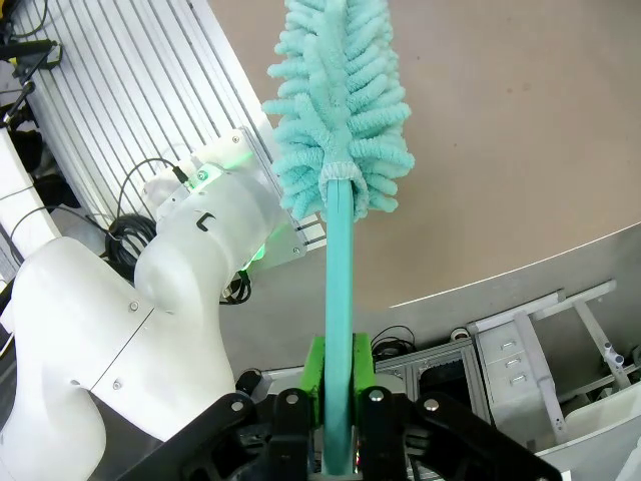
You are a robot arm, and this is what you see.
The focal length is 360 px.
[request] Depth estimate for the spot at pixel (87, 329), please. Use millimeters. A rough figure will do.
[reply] 258
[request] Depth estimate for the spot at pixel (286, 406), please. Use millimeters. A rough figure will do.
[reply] 99
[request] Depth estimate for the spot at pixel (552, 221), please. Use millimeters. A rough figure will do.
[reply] 384
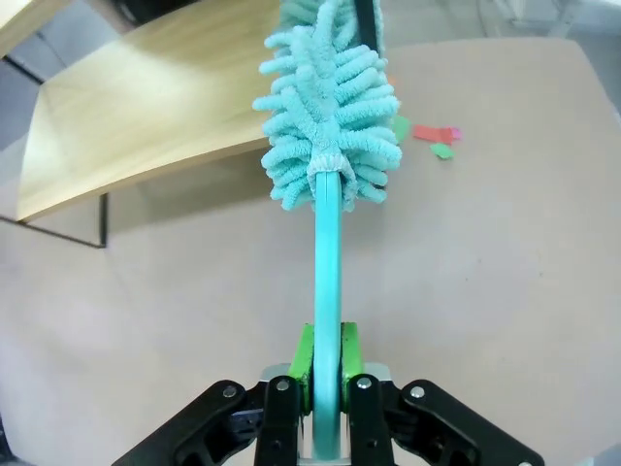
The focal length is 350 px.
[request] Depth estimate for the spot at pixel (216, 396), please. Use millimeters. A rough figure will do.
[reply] 99
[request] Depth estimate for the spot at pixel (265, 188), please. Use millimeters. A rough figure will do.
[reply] 421
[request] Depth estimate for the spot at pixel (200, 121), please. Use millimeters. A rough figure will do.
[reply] 268
